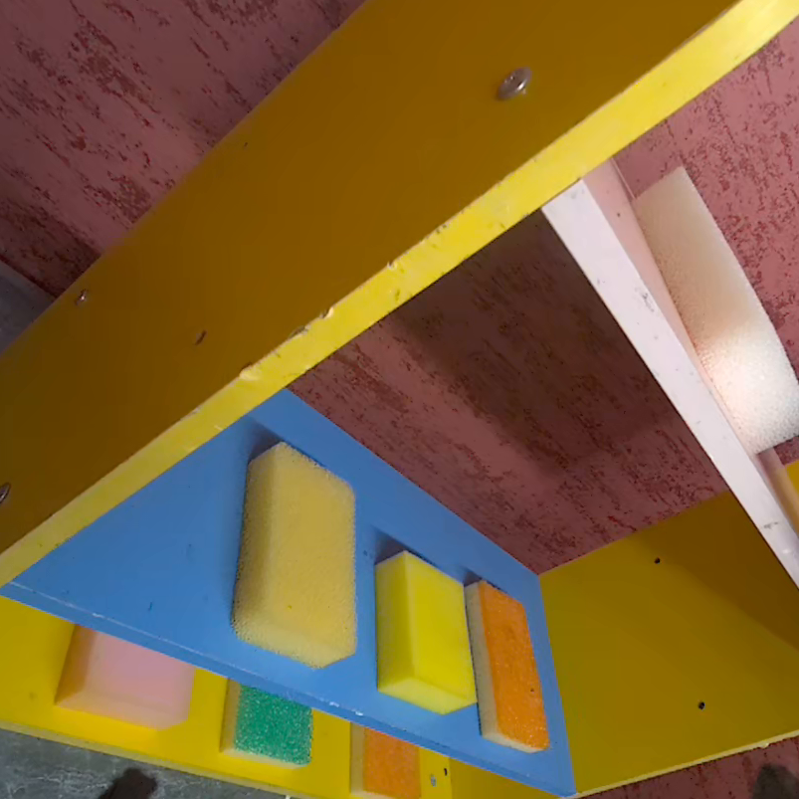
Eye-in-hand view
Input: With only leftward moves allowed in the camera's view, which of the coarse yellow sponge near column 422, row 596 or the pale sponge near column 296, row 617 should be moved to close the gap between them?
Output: the coarse yellow sponge
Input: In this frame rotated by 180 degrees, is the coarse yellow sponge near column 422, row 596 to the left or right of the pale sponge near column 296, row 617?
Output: left
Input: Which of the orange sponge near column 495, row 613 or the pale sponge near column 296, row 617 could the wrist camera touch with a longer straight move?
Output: the orange sponge
